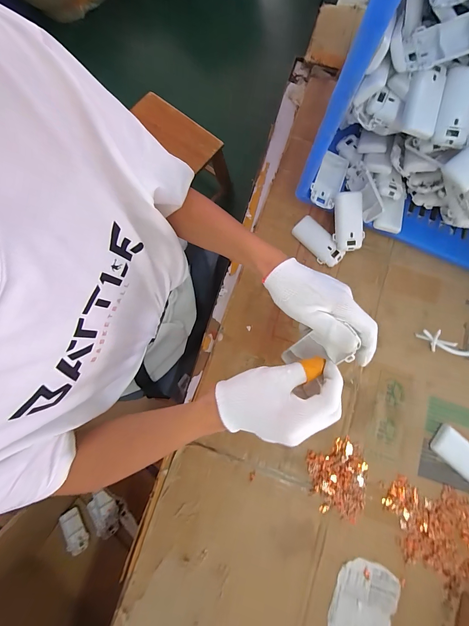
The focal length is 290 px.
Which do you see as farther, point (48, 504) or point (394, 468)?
point (48, 504)

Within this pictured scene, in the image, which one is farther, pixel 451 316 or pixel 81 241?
pixel 451 316

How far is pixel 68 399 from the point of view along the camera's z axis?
344 millimetres

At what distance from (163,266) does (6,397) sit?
224 millimetres

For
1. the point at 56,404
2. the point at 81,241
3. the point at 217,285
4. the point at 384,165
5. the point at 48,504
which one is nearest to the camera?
the point at 81,241

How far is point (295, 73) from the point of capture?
19.38 inches

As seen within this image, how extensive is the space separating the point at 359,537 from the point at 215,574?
7.85 inches

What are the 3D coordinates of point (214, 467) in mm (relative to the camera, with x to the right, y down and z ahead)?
(-22, 207, 462)

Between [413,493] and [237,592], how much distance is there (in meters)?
0.269

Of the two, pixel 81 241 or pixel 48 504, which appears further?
pixel 48 504

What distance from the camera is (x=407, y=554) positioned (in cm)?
43.4

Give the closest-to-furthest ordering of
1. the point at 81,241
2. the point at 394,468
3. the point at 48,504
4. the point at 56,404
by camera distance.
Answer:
the point at 81,241
the point at 56,404
the point at 394,468
the point at 48,504

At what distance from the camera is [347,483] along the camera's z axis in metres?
0.441

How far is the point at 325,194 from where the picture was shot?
16.95 inches

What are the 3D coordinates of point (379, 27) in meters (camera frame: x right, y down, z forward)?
(0.105, -0.207, 0.160)

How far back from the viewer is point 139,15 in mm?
1328

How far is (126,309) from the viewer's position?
0.359 meters

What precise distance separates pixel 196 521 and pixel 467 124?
631mm

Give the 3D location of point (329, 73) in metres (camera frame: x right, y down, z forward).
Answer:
(0.189, -0.477, 0.465)

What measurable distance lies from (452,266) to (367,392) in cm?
25.7

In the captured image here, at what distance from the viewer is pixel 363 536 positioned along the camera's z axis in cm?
43.7

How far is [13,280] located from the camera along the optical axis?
22.4 centimetres

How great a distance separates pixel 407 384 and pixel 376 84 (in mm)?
428
